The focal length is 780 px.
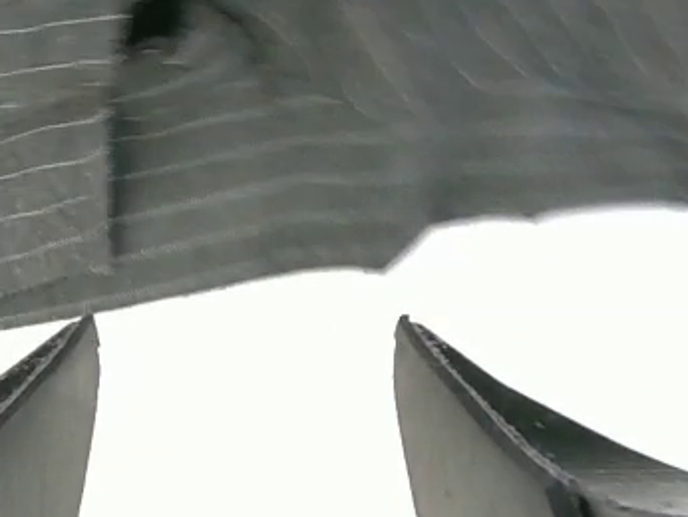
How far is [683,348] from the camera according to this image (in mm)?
306

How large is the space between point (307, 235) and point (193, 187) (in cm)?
4.0

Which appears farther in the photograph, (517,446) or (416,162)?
(416,162)

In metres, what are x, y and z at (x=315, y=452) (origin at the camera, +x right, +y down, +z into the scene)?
(-0.011, 0.067, 0.273)

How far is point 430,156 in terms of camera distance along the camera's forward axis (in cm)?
25.5

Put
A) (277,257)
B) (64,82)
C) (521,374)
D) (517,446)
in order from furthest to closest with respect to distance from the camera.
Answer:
(521,374) > (277,257) > (64,82) > (517,446)

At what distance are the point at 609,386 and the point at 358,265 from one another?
0.112 metres

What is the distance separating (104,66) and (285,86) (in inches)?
2.22

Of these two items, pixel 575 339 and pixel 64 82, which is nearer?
pixel 64 82

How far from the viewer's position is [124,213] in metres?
0.230

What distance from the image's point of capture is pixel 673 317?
301 mm

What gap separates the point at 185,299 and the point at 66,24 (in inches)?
3.69

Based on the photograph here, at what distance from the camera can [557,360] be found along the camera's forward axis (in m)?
0.292

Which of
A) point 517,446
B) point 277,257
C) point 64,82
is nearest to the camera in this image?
point 517,446

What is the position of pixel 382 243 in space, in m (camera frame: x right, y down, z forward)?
(0.012, -0.005, 0.260)

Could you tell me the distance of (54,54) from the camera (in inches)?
7.60

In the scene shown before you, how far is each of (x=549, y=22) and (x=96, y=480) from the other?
205mm

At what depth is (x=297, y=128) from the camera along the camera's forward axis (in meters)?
0.241

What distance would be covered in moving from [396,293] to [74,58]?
0.129 metres

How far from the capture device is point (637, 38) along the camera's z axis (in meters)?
0.249

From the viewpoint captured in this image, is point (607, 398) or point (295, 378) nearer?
point (295, 378)

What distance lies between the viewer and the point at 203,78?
0.736 feet

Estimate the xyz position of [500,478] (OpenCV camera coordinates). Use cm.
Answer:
(1.8, 2.5, 9.2)
